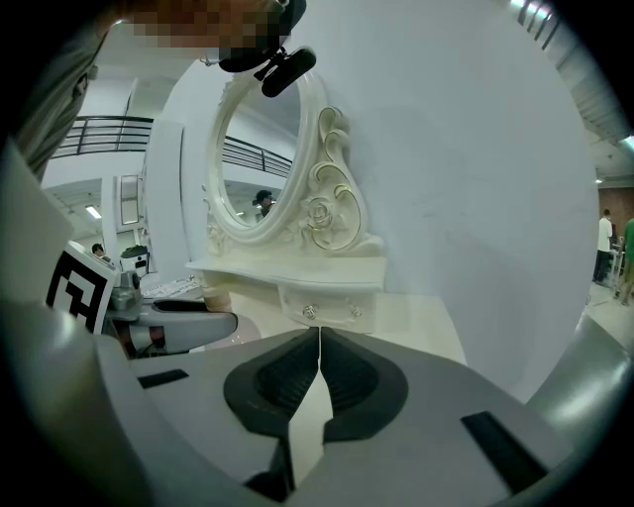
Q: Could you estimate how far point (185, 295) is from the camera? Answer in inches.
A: Around 13.6 inches
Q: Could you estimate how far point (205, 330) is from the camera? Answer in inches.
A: Around 4.3 inches
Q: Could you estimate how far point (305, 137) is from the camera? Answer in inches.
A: Around 10.8 inches
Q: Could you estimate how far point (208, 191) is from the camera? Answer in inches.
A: Around 19.8 inches
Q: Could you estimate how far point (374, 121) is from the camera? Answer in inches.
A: Around 9.6 inches
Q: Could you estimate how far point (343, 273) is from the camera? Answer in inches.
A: Around 8.8 inches
